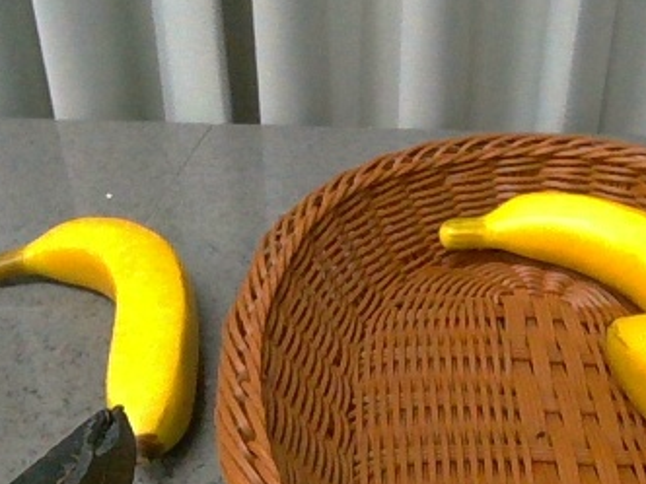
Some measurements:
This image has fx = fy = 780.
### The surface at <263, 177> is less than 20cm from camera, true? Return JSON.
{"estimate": false}

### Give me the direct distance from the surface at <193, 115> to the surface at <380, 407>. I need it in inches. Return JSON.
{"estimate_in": 15.6}

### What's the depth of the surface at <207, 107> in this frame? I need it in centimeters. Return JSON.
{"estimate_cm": 64.3}

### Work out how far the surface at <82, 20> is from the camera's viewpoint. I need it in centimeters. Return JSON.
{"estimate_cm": 62.9}

